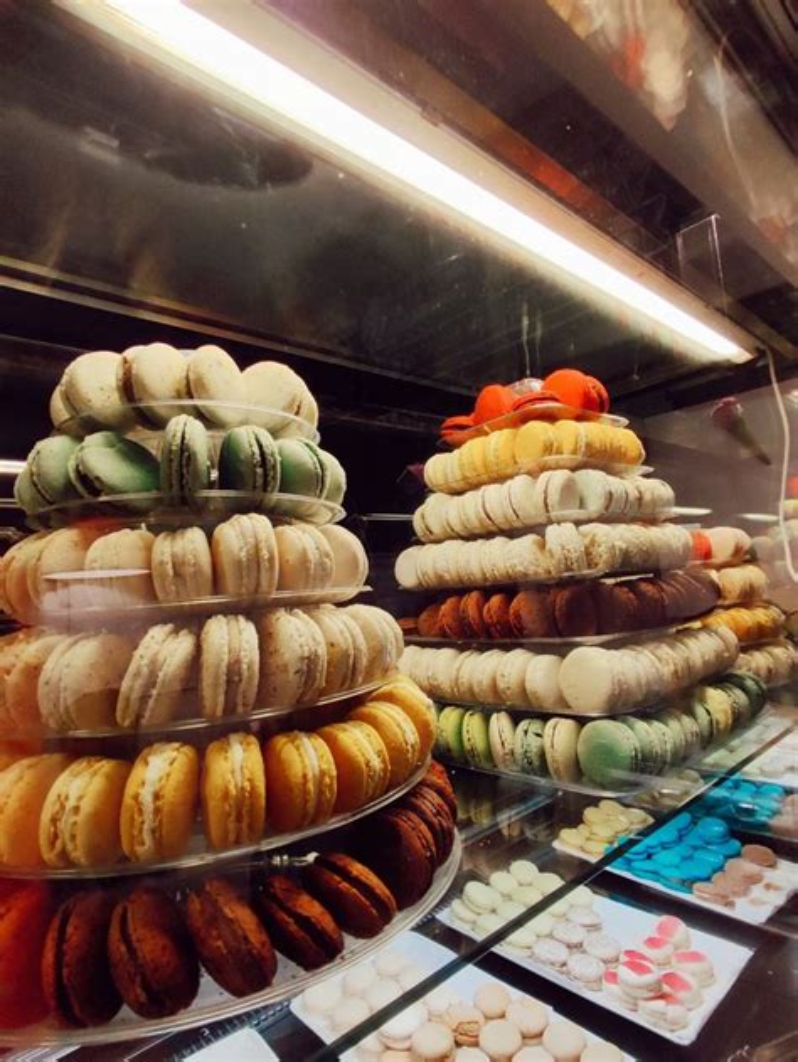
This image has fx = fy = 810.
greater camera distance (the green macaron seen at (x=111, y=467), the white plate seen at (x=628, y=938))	The white plate
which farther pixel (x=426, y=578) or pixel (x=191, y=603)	Pixel (x=426, y=578)
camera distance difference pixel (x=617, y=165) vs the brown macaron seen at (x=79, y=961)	23cm
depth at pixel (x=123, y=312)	59cm
